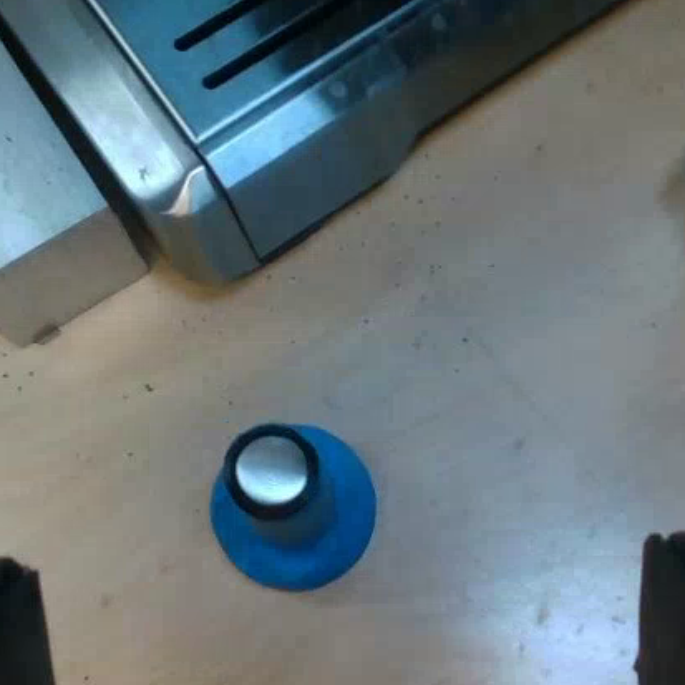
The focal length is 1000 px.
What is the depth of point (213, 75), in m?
0.299
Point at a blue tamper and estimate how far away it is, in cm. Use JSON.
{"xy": [292, 511], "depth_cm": 24.9}
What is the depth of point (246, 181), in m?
0.294
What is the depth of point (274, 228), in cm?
31.6
